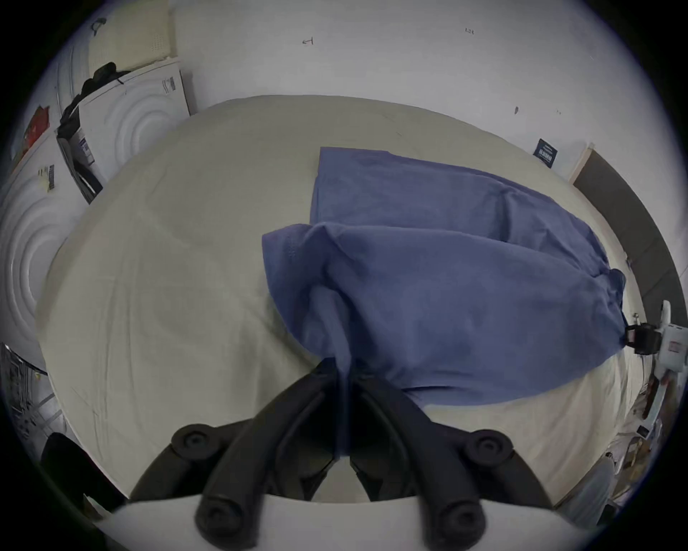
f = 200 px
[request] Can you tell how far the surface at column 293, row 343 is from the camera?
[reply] 12.5 cm.
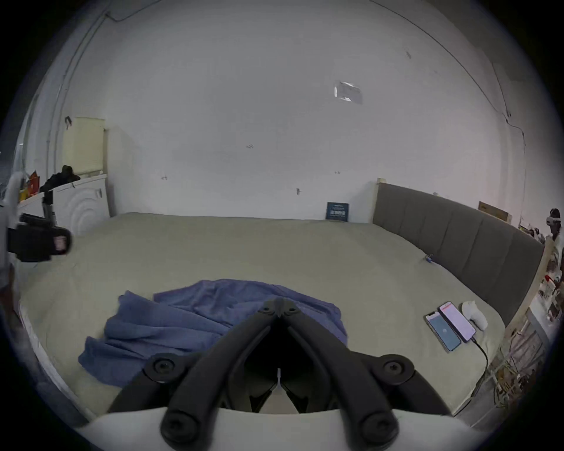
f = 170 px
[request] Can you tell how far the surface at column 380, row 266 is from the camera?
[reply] 55.1 cm.
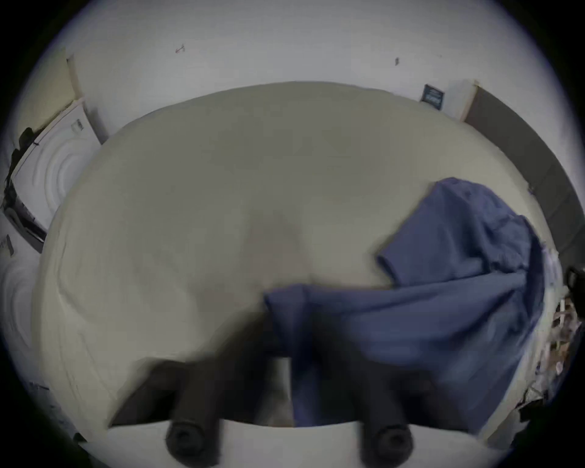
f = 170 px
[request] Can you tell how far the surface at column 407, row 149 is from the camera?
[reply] 22.2 cm.
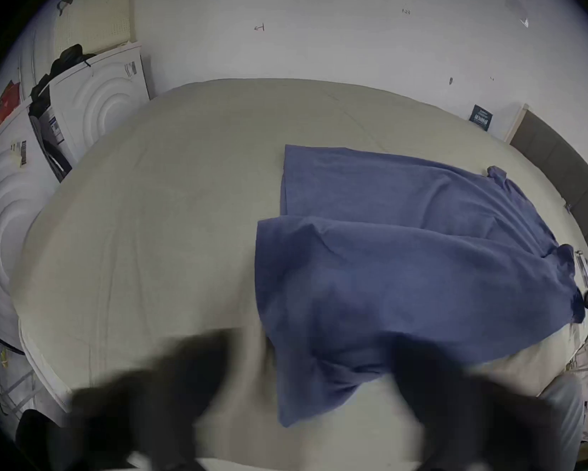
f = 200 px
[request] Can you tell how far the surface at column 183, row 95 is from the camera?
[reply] 60.5 cm.
